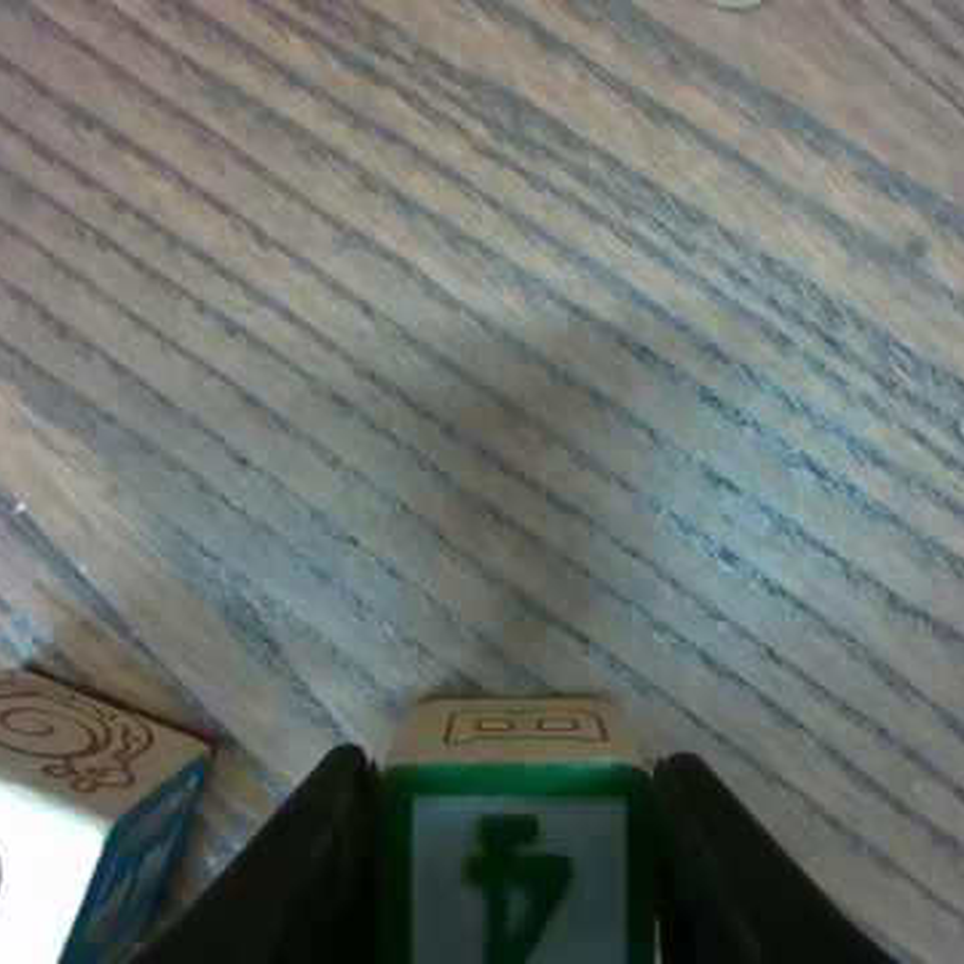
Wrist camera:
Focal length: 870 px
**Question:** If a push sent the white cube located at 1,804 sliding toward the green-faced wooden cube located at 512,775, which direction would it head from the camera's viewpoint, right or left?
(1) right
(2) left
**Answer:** (1) right

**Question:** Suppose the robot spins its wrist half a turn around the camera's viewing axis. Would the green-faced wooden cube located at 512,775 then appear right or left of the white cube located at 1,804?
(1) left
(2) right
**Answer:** (1) left

